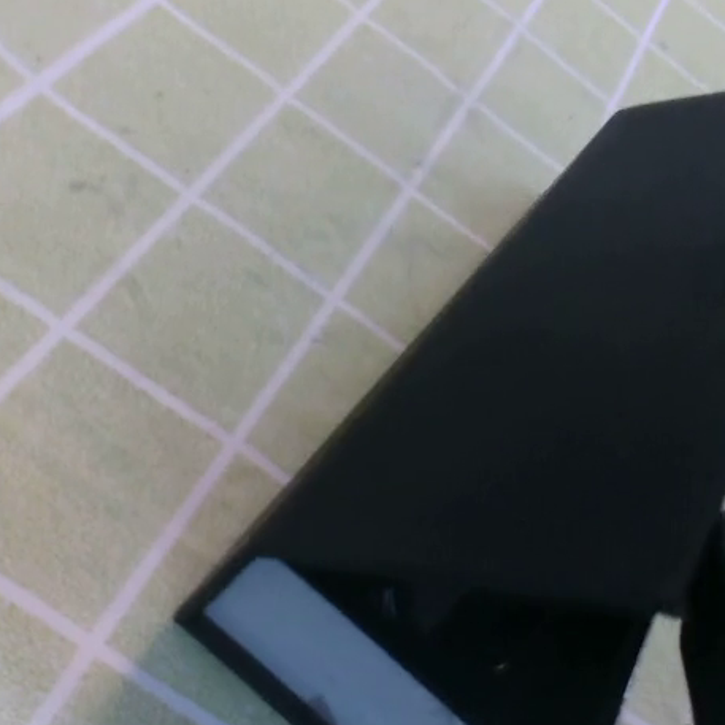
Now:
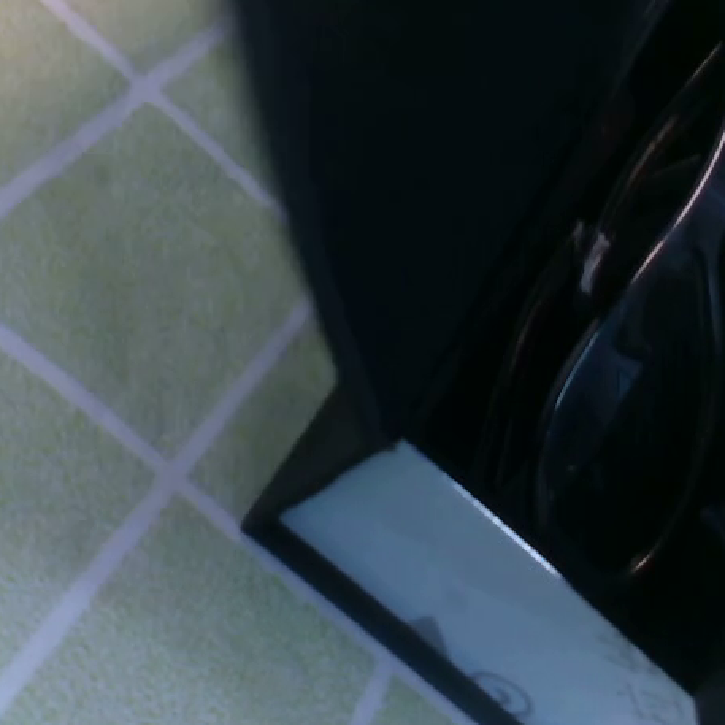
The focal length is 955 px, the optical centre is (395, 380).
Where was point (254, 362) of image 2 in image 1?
[159, 540]
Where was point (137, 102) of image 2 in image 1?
[55, 340]
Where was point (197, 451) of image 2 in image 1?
[112, 622]
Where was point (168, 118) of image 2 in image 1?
[82, 348]
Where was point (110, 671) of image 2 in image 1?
out of view
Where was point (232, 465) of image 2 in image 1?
[142, 630]
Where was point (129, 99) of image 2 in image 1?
[48, 339]
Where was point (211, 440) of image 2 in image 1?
[124, 611]
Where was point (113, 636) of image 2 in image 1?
out of view
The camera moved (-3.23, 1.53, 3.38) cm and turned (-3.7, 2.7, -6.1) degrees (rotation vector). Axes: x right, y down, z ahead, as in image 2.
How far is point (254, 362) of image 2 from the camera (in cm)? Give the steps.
In image 1: (159, 540)
Lens distortion: small
Corrected for the turn = (159, 540) rotated by (3.7, -2.7, 6.1) degrees = (100, 451)
Disparity in x = 100 − 254 = -154 px
Pixels from centre = 100 − 395 = -295 px
Depth = (focal length × move right − pixels from centre × move ahead) ÷ disparity = (955 × (-3.23) − (-295) × 3.38) ÷ (-154) = (-3084.65 − (-997.1)) ÷ (-154) = -2087.55 ÷ (-154) = 13.6 cm
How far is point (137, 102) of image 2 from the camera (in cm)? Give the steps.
In image 1: (55, 340)
Lens distortion: small
Corrected for the turn = (55, 340) rotated by (3.7, -2.7, 6.1) degrees = (11, 237)
Disparity in y = 237 − 102 = 135 px
Pixels from centre = 237 − 380 = -143 px
Depth = (focal length × move down − pixels from centre × move ahead) ÷ disparity = (955 × 1.53 − (-143) × 3.38) ÷ 135 = (1461.15 − (-483.34)) ÷ 135 = 1944.49 ÷ 135 = 14.4 cm
